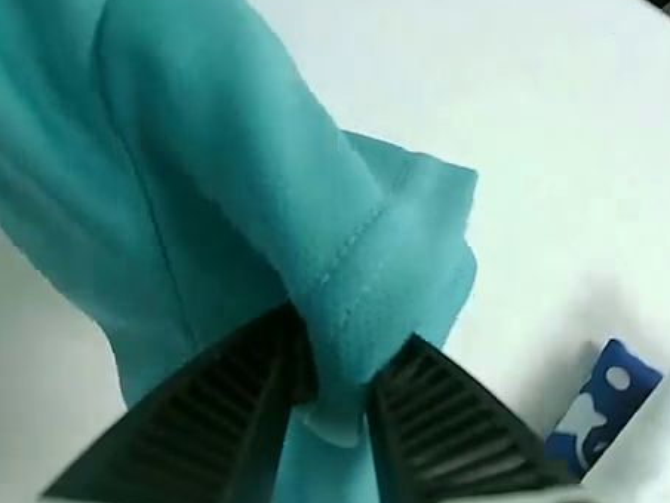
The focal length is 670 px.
the spot at (x=513, y=284) distance to camera (centimetres)	32.7
the spot at (x=347, y=254) distance to camera (centimetres)	12.0
the spot at (x=577, y=370) distance to camera (centimetres)	32.4
the spot at (x=488, y=42) distance to camera (centimetres)	34.8
the spot at (x=383, y=419) distance to camera (centimetres)	10.3
the spot at (x=652, y=273) distance to camera (centimetres)	33.7
the spot at (x=239, y=141) camera distance (centimetres)	11.9
Euclidean the spot at (x=239, y=141)–the spot at (x=652, y=273) (centimetres)	28.5
